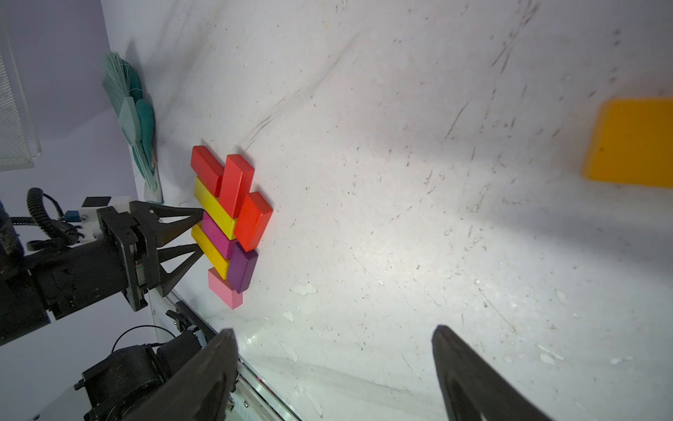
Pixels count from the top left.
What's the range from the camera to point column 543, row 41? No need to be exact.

11 centimeters.

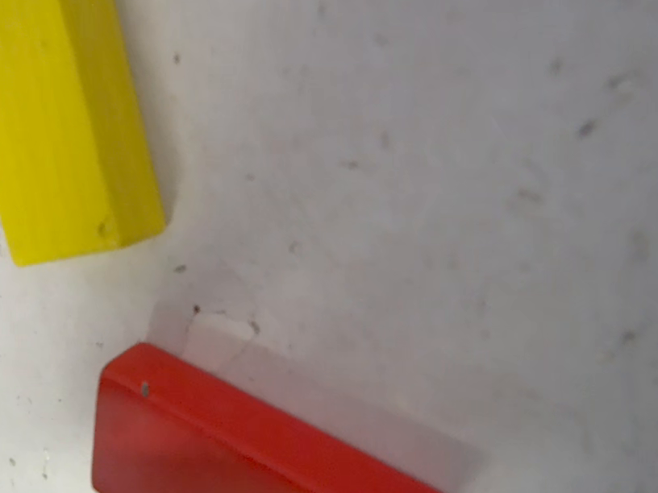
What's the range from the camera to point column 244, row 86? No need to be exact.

9 centimeters.

